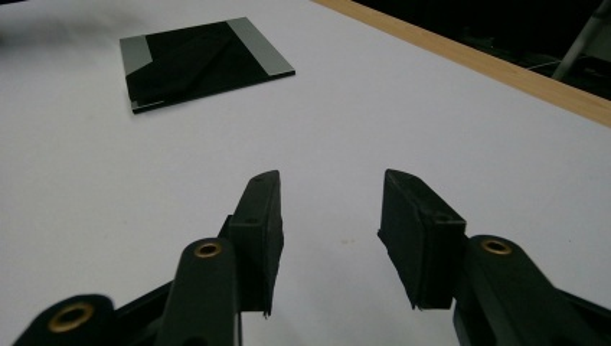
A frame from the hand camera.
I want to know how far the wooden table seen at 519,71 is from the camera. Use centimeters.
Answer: 37.1 cm
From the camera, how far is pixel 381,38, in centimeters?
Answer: 39.4 cm
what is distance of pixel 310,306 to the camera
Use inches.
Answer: 6.6 in
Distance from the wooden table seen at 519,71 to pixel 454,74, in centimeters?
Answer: 10.2 cm
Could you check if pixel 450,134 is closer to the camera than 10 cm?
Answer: nope
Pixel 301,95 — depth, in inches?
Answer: 11.9 in
